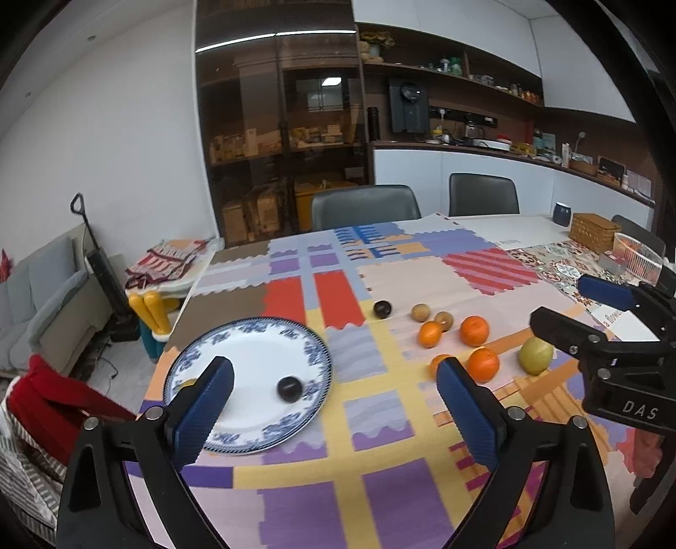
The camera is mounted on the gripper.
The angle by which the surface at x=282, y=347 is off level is 6 deg.
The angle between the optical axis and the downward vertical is 62 deg.
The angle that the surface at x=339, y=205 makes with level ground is 62 deg.
